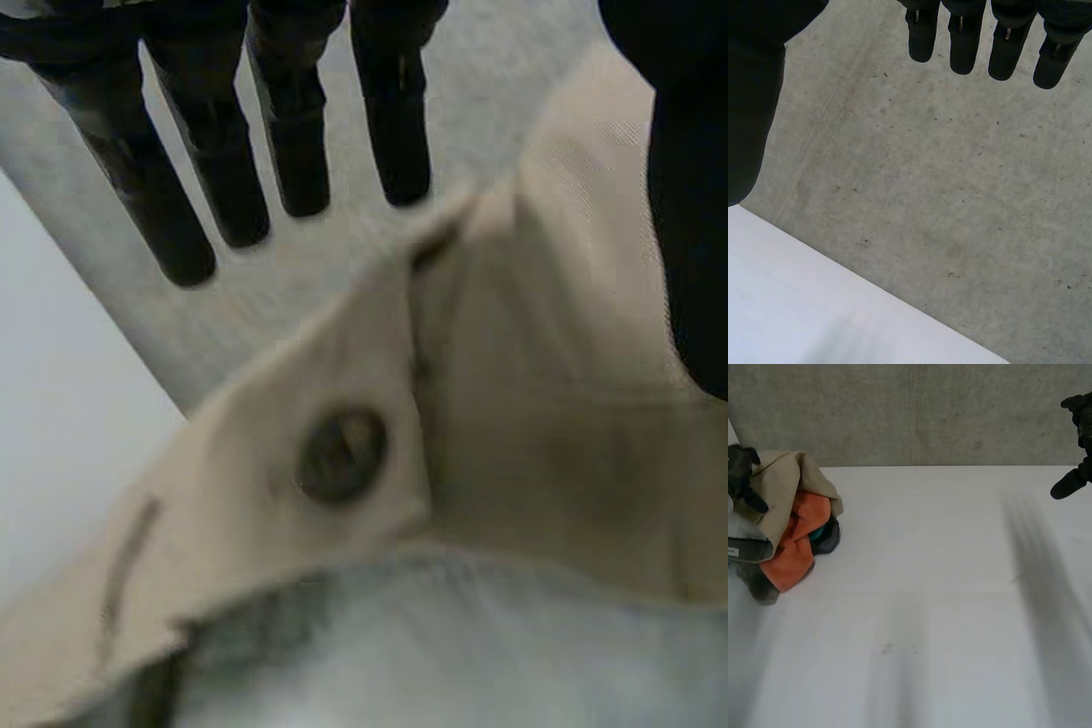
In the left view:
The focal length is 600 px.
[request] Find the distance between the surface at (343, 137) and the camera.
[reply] 53.9 centimetres
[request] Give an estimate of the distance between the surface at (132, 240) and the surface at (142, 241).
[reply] 0.8 centimetres
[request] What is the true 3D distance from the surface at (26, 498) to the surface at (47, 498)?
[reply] 1.8 centimetres
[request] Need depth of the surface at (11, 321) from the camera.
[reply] 54.7 centimetres
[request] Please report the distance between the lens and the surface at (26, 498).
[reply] 56.1 centimetres
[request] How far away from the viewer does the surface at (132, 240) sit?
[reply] 56.5 centimetres
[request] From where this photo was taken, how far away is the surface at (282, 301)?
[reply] 57.7 centimetres
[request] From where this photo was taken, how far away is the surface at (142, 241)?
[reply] 56.6 centimetres
